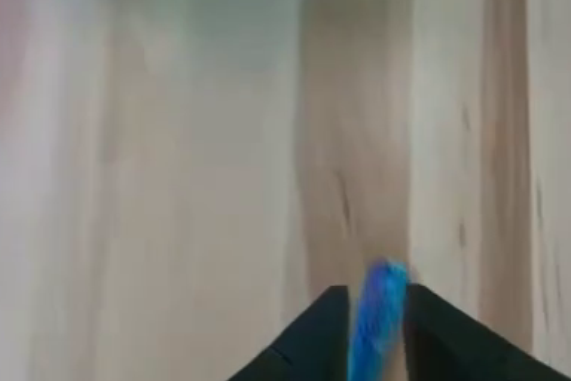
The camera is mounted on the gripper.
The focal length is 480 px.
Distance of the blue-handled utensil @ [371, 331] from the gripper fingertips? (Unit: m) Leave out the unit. 0.058
